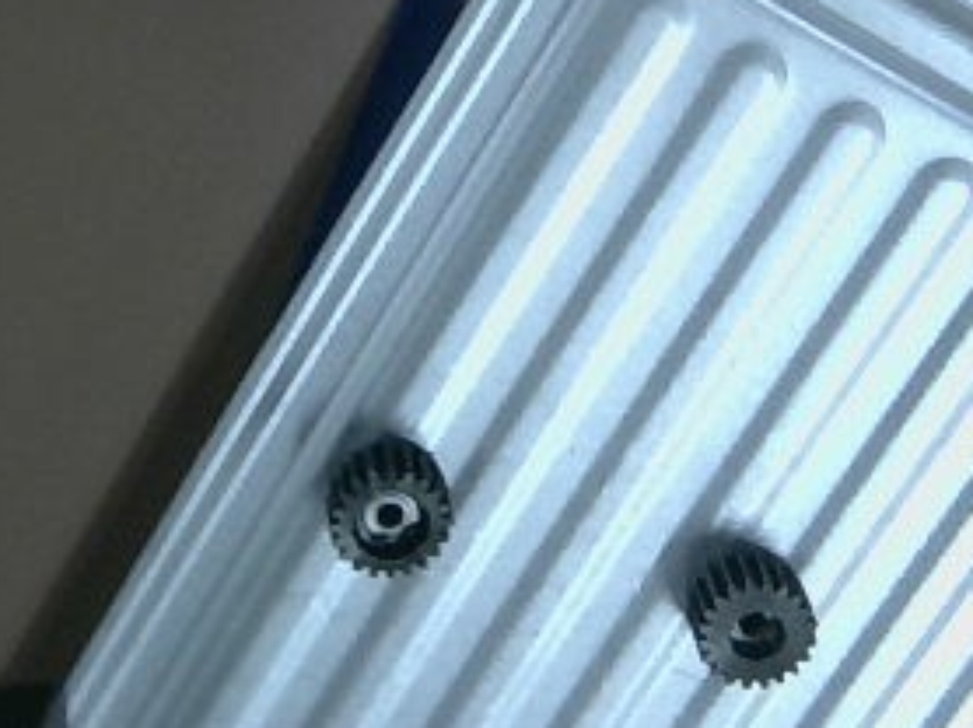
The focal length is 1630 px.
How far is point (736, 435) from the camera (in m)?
0.280
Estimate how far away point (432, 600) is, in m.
0.287
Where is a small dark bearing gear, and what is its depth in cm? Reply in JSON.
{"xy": [383, 495], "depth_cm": 27.6}
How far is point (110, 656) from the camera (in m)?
0.285
